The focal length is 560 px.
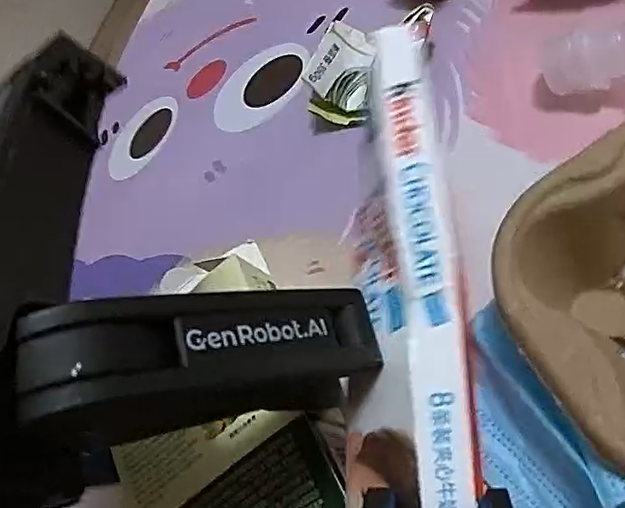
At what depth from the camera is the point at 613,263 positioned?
0.475 ft

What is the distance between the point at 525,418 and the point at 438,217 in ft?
0.207

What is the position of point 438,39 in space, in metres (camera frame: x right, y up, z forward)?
(0.057, 0.108, 0.257)

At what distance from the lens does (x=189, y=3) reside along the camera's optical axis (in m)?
0.434

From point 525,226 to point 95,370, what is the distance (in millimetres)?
108

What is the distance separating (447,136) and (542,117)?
40 millimetres

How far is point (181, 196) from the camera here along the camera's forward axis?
0.996 ft

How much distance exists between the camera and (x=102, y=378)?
0.084m

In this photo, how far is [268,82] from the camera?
1.015 ft

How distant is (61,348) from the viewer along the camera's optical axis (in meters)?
0.083

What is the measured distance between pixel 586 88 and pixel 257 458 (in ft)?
0.603

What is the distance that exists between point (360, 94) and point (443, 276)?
15.1cm

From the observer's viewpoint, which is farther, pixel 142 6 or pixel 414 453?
pixel 142 6

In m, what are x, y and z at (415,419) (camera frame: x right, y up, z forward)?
(0.023, -0.037, 0.119)

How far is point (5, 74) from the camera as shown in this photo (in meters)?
1.885

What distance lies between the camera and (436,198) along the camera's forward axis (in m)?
0.137

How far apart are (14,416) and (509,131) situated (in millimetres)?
197

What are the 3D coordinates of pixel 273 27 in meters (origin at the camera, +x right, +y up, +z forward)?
(-0.031, 0.146, 0.339)

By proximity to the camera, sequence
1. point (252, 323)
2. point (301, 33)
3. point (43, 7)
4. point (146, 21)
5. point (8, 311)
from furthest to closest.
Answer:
point (43, 7)
point (146, 21)
point (301, 33)
point (252, 323)
point (8, 311)

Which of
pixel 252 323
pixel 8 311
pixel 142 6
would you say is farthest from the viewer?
pixel 142 6

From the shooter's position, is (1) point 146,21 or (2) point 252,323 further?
(1) point 146,21

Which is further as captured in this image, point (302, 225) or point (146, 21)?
point (146, 21)

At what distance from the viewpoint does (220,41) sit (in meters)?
0.366
